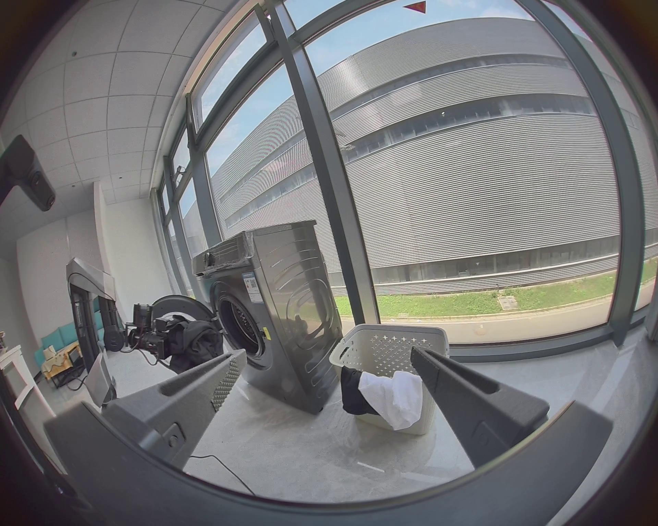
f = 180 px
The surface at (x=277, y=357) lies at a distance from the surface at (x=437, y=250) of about 33.4 inches.
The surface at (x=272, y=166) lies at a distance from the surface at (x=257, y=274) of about 36.4 inches.
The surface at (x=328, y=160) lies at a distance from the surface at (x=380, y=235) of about 17.9 inches.
